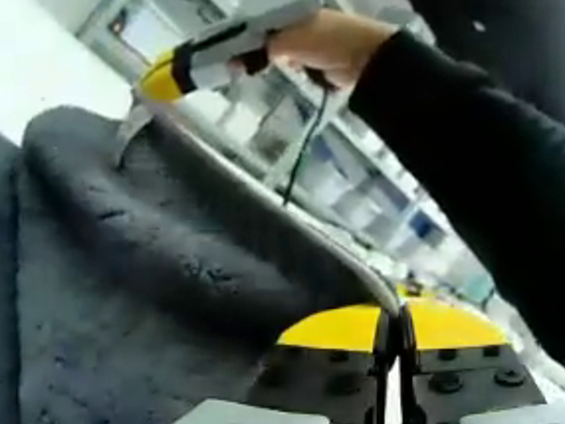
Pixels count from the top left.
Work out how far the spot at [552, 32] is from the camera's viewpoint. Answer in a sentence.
From the lens, the spot at [552, 32] is about 257.4 centimetres away.
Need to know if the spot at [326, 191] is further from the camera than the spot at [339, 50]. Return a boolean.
true
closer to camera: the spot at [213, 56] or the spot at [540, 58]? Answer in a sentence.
In the depth comparison of the spot at [213, 56] and the spot at [540, 58], the closer one is the spot at [213, 56].
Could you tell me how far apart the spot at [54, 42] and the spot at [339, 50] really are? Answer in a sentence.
Going straight from the spot at [54, 42] to the spot at [339, 50] covers 71.1 centimetres.
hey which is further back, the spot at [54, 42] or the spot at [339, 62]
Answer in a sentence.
Between the spot at [339, 62] and the spot at [54, 42], the one that lies farther from the camera is the spot at [54, 42].
